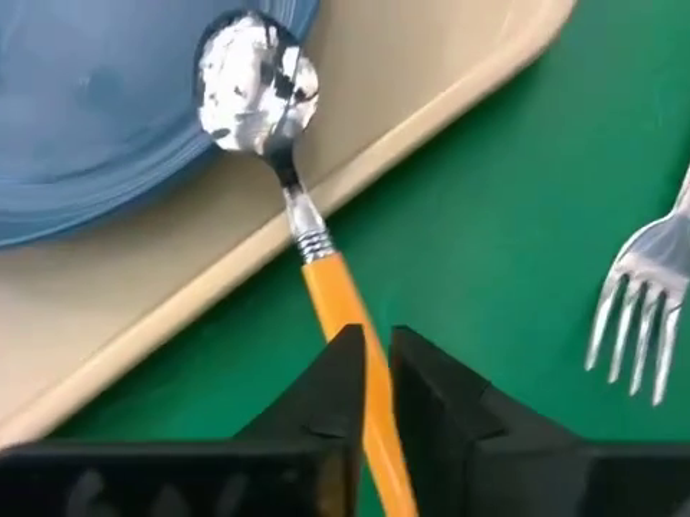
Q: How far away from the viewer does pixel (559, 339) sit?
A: Approximately 0.176 metres.
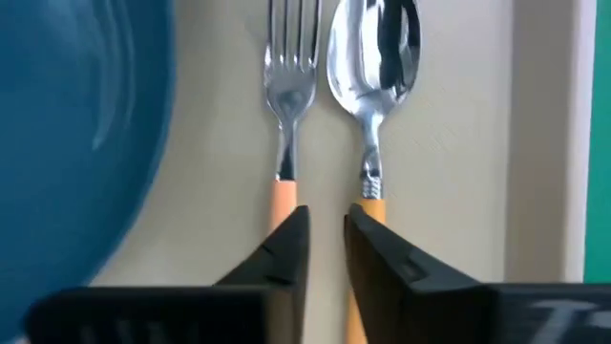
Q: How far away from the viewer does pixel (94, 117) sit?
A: Approximately 0.145 metres.
